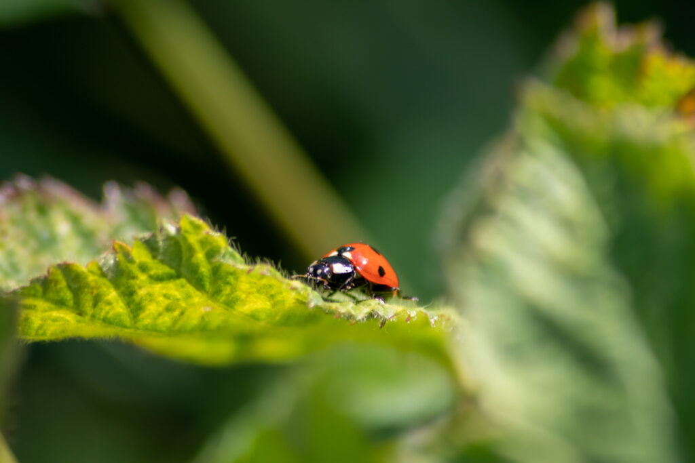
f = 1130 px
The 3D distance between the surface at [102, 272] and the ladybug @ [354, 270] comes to 1.1 inches.
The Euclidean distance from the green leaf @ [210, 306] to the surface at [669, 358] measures 1.7 inches.
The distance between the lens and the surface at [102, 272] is 2.9 inches.
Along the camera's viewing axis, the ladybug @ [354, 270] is 3.8 inches out.
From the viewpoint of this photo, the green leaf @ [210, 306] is 3.0 inches away.
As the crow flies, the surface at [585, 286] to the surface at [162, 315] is 1.7 inches.
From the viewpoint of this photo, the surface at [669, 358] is 3.9 inches away.
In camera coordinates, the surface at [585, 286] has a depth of 4.0 inches.
